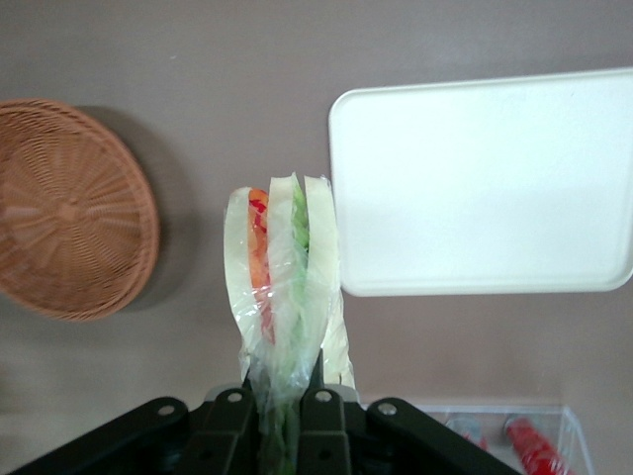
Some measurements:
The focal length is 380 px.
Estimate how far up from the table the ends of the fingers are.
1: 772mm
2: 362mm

2

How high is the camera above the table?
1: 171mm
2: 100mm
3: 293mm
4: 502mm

4

